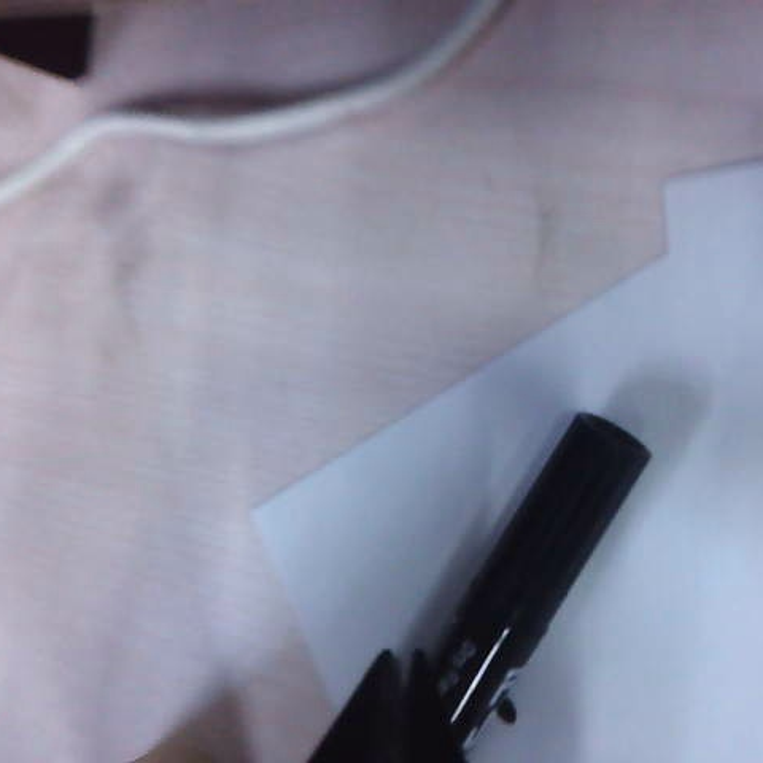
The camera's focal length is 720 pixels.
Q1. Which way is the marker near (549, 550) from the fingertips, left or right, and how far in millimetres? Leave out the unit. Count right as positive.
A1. 21

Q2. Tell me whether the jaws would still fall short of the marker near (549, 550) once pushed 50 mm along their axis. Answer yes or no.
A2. no

